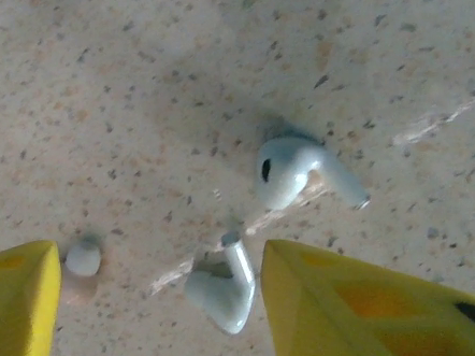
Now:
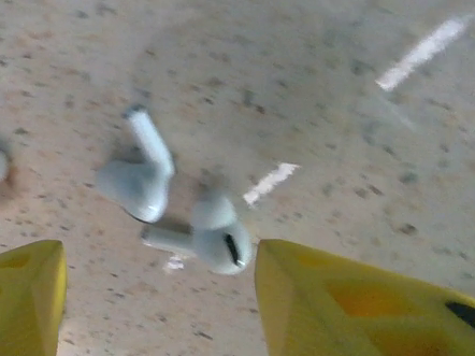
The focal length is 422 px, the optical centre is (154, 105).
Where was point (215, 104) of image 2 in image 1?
[301, 241]
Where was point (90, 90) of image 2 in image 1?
[190, 211]
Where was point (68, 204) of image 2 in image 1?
[148, 296]
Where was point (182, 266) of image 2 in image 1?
out of view
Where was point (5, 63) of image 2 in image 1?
[115, 176]
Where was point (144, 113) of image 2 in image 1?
[239, 241]
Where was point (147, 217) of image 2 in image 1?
[234, 331]
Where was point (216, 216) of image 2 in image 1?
hidden
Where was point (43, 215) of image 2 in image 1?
[122, 301]
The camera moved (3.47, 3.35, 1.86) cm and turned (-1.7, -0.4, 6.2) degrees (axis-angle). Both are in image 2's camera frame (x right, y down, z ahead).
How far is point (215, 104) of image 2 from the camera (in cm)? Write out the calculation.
Same point in image 1: (301, 241)
Lens distortion: small
Without the rotation = (301, 241) rotated by (1.7, 0.4, -6.2) degrees = (316, 211)
Disparity in y = 211 - 104 = 107 px
Pixels from centre = 211 - 105 = 106 px
Depth = (focal length * move down - pixels from centre * move ahead) / disparity = (422 * 3.35 - 106 * 1.86) / 107 = (1413.7 - 197.16) / 107 = 1216.54 / 107 = 11.4 cm
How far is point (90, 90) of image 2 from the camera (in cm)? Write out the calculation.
Same point in image 1: (190, 211)
Lens distortion: small
Without the rotation = (190, 211) rotated by (1.7, 0.4, -6.2) degrees = (203, 193)
Disparity in x = 203 - 90 = 113 px
Pixels from centre = 203 - 154 = 49 px
Depth = (focal length * move right - pixels from centre * move ahead) / disparity = (422 * 3.47 - 49 * 1.86) / 113 = (1464.34 - 91.14) / 113 = 1373.2 / 113 = 12.2 cm
